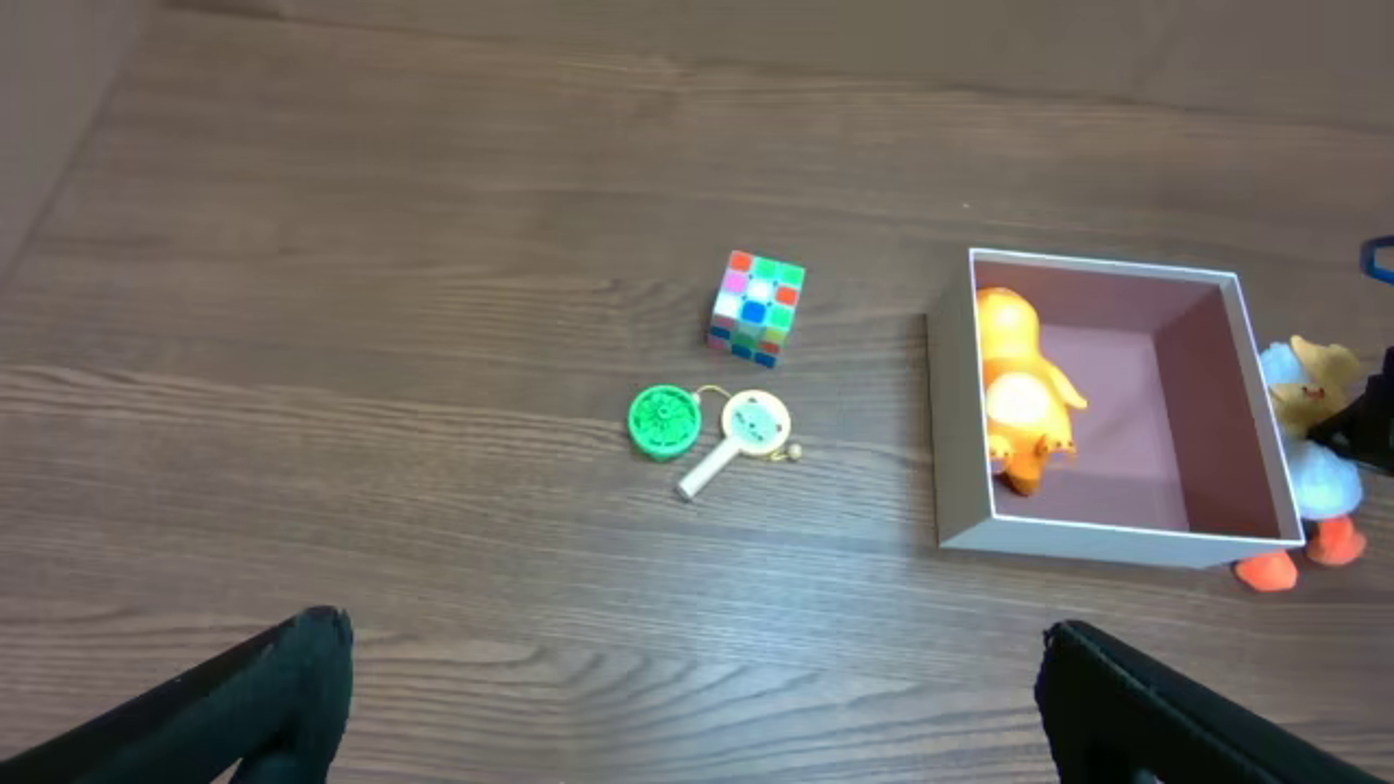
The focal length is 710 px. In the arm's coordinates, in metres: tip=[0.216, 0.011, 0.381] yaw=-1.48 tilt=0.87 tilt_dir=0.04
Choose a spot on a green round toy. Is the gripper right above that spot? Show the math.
Green round toy: at (665, 412)
Going straight down, the gripper lands at: (658, 689)
Gap right in the image ≈ 0.000 m
Gap up in the image ≈ 0.183 m
Image right, in the arm's axes = (cos(yaw), sin(yaw)) = (cos(-1.48), sin(-1.48)) = (0.091, -0.996)
Image up, in the arm's axes = (-sin(yaw), cos(yaw)) = (0.996, 0.091)
Move = gap right × image right + gap up × image up = 0.000 × (0.091, -0.996) + 0.183 × (0.996, 0.091) = (0.182, 0.017) m
New position = tip + move = (0.216, 0.011) + (0.182, 0.017) = (0.398, 0.028) m
Distance to move = √(0.182² + 0.017²) = 0.183 m
Lined up (within 0.02 m)? 0.183 ≥ 0.02, so no
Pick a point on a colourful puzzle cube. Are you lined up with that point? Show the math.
Colourful puzzle cube: at (763, 284)
Going straight down, the gripper lands at: (658, 689)
Gap right in the image ≈ 0.067 m
Gap up in the image ≈ 0.270 m
Image right, in the arm's axes = (cos(yaw), sin(yaw)) = (cos(-1.48), sin(-1.48)) = (0.091, -0.996)
Image up, in the arm's axes = (-sin(yaw), cos(yaw)) = (0.996, 0.091)
Move = gap right × image right + gap up × image up = 0.067 × (0.091, -0.996) + 0.270 × (0.996, 0.091) = (0.275, -0.042) m
New position = tip + move = (0.216, 0.011) + (0.275, -0.042) = (0.491, -0.031) m
Distance to move = √(0.275² + (-0.042)²) = 0.278 m
Lined up (within 0.02 m)? 0.278 ≥ 0.02, so no
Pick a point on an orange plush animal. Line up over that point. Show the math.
Orange plush animal: at (1029, 390)
Going straight down, the gripper lands at: (658, 689)
Gap right in the image ≈ 0.242 m
Gap up in the image ≈ 0.186 m
Image right, in the arm's axes = (cos(yaw), sin(yaw)) = (cos(-1.48), sin(-1.48)) = (0.091, -0.996)
Image up, in the arm's axes = (-sin(yaw), cos(yaw)) = (0.996, 0.091)
Move = gap right × image right + gap up × image up = 0.242 × (0.091, -0.996) + 0.186 × (0.996, 0.091) = (0.207, -0.224) m
New position = tip + move = (0.216, 0.011) + (0.207, -0.224) = (0.423, -0.213) m
Distance to move = √(0.207² + (-0.224)²) = 0.305 m
Lined up before the move (within 0.02 m)? 0.305 ≥ 0.02, so no
